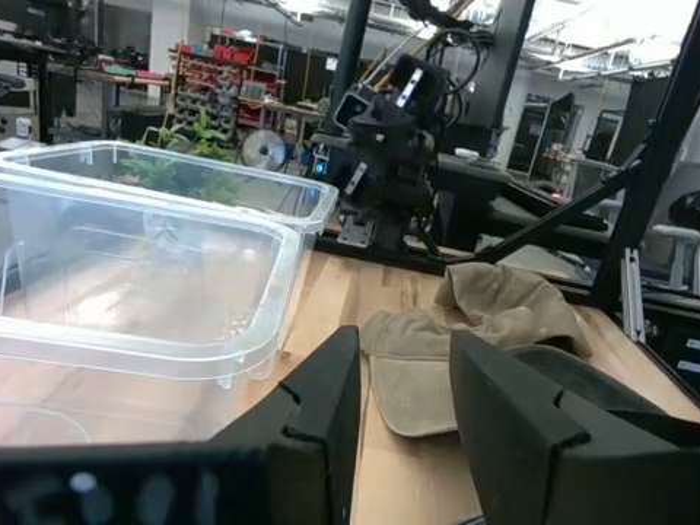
how far do the fingers have to go forward to get to the tan hat
[inches] 10.8
Please tell me how far I should go up or down in the tool frame to center on the tan hat. [inches] Count up as positive. -7.1
